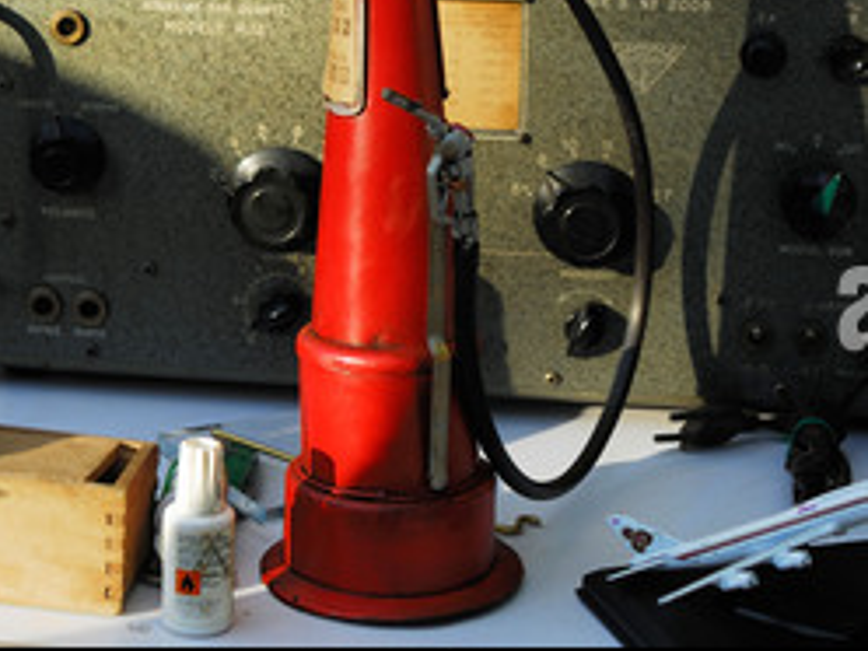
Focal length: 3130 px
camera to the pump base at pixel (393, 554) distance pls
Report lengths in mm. About 1086mm from the camera.
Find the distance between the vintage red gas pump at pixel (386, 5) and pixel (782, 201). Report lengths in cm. Looks like 22.4cm.
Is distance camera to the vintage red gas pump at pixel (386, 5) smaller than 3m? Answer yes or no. Yes
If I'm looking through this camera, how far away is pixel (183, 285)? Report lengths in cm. 128.1cm from the camera.
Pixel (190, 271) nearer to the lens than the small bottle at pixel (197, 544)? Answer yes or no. No
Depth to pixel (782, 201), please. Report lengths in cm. It's 123.0cm away.
